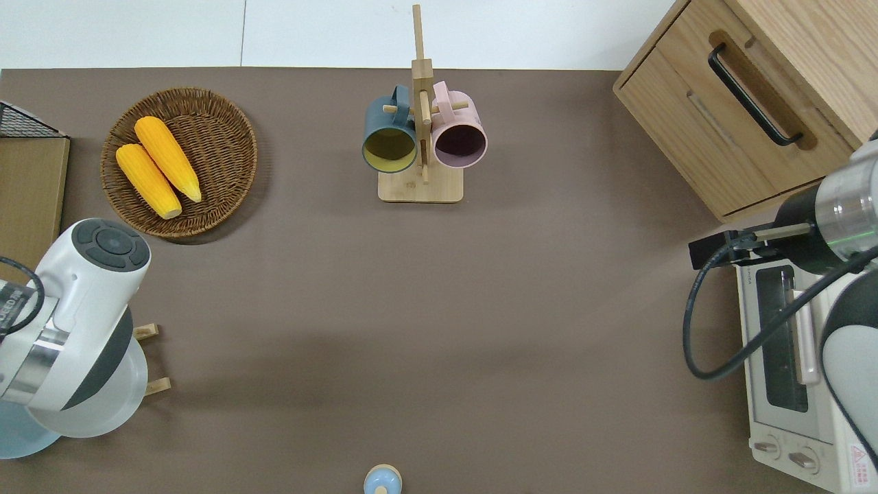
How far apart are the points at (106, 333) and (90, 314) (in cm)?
2.4
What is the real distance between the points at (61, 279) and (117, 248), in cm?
5.3
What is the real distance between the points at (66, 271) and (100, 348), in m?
0.078
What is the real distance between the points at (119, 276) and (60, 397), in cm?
11.3
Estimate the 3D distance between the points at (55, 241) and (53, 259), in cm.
2.0
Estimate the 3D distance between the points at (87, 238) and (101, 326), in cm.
8.4
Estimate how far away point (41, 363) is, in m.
0.404
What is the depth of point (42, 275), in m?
0.456
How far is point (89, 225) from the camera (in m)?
0.455
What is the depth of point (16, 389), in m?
0.400
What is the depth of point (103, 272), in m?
0.441
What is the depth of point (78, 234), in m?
0.442
